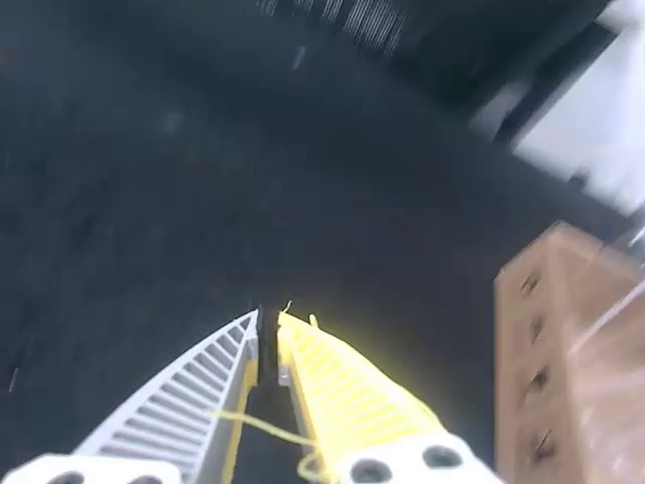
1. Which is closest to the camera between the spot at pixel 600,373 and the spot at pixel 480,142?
spot at pixel 600,373
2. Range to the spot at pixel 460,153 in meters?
0.355
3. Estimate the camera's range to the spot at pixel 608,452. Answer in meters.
0.232
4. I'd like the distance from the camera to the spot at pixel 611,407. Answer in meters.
0.249
